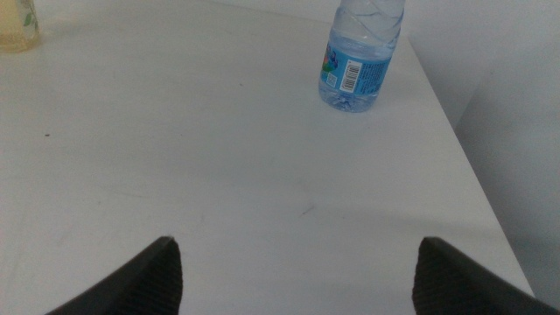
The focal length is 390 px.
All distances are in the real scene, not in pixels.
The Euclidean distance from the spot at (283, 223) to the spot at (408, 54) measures 16 inches.
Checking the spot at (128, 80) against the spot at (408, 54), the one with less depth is the spot at (128, 80).
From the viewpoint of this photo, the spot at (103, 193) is 11 inches away.
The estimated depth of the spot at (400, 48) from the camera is 23 inches.
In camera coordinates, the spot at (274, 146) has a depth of 14 inches.
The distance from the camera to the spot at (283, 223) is 11 inches.
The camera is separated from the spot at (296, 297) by 9 inches.
